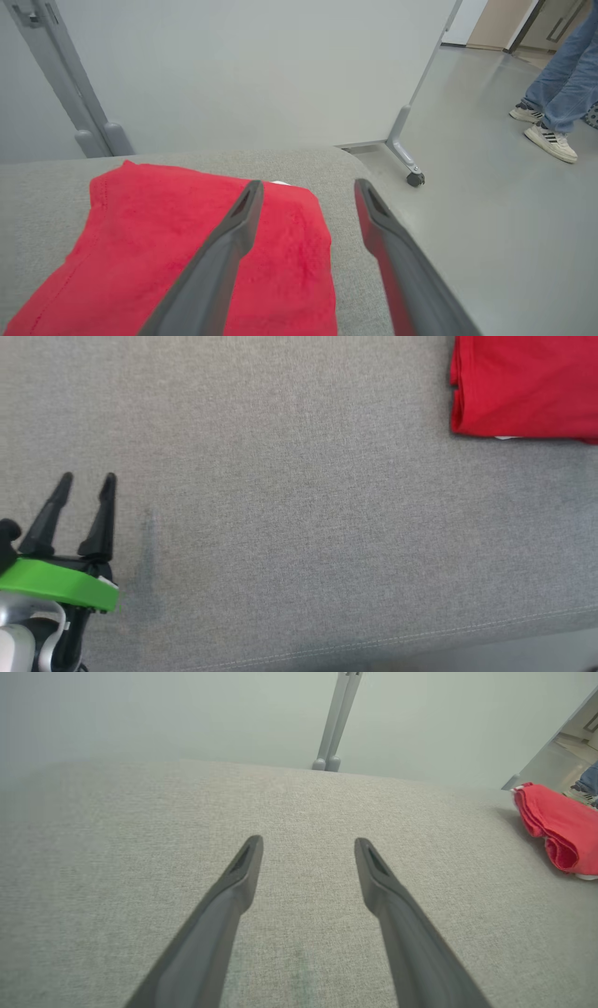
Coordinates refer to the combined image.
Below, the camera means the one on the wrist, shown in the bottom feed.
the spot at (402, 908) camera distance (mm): 68
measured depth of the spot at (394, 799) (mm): 364
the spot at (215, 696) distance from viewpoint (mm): 507
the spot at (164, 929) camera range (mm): 174
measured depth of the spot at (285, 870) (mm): 227
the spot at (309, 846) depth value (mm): 254
